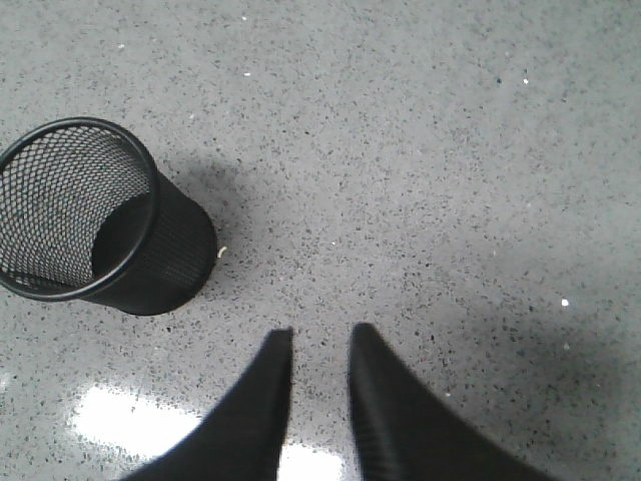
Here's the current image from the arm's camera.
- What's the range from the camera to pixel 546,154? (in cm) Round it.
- 31 centimetres.
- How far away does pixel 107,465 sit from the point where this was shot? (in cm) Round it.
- 28 centimetres.
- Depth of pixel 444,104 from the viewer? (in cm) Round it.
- 33 centimetres.
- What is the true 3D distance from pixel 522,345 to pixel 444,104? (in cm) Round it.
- 16 centimetres.
